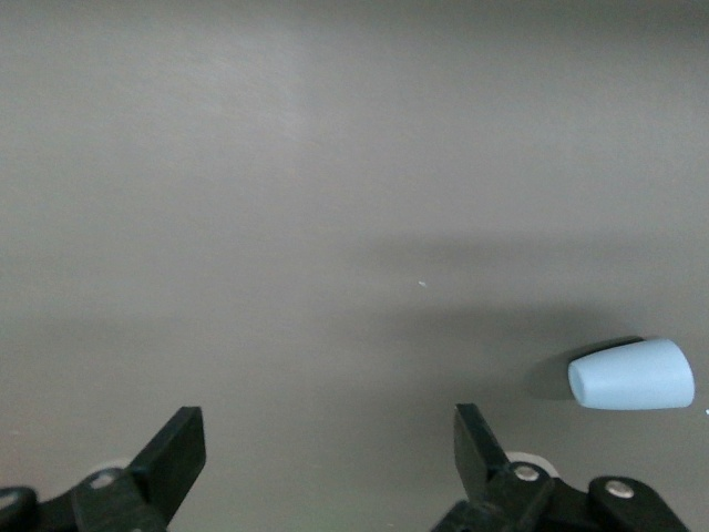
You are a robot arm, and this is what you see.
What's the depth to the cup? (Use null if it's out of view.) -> ~0.474 meters
